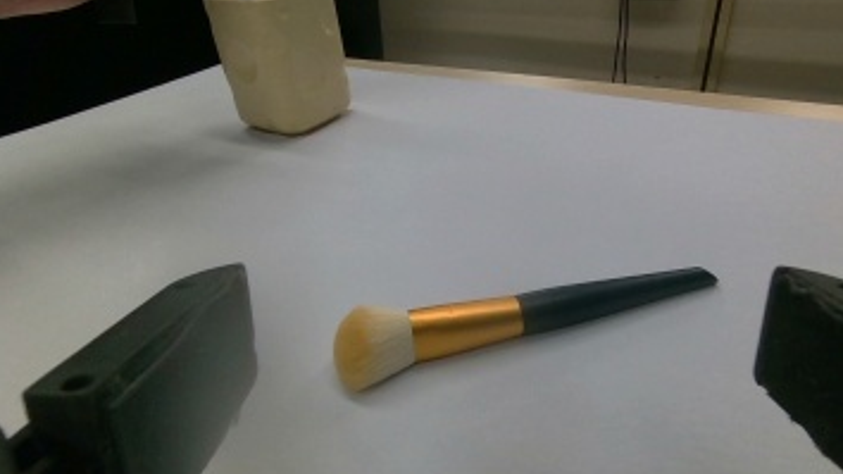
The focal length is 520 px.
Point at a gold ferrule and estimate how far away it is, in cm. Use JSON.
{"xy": [456, 327], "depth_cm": 21.0}
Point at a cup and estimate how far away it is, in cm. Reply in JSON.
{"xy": [277, 32], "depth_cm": 38.5}
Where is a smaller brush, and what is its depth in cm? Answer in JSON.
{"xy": [389, 339], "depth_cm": 19.9}
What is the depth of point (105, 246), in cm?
31.2
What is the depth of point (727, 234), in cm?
27.0
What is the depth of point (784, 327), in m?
0.081
